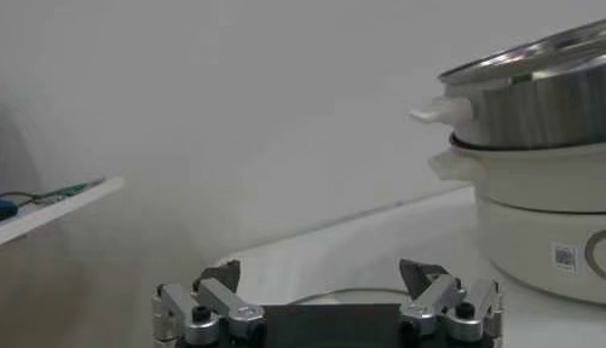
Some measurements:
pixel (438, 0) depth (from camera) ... 66 centimetres.
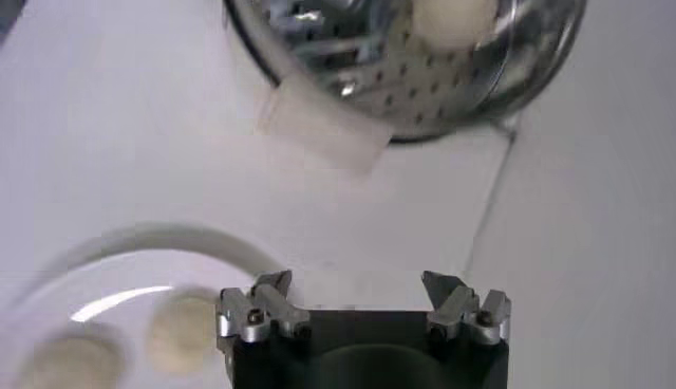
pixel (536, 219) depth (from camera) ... 54 centimetres.
